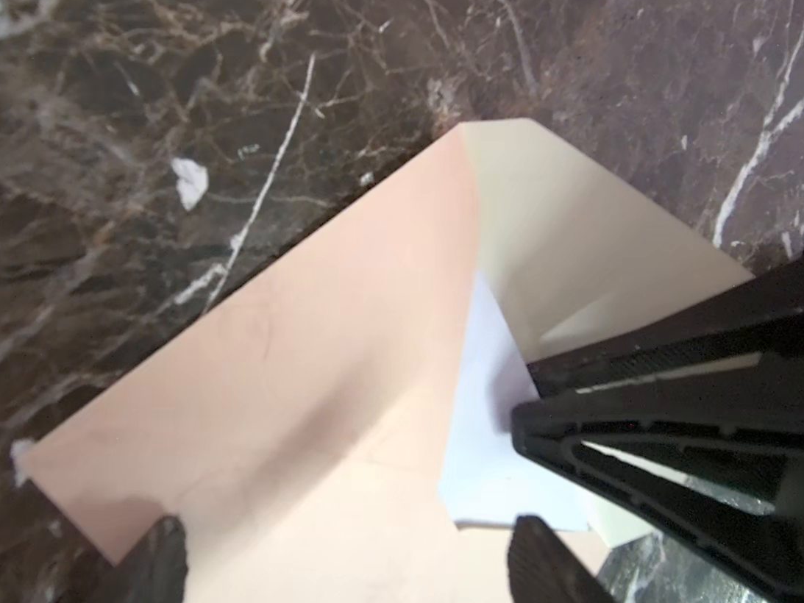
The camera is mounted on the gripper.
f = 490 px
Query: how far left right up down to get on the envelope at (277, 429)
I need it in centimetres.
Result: 1.3 cm to the left, 1.0 cm up
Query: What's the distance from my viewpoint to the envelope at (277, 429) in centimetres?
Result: 10.6 cm
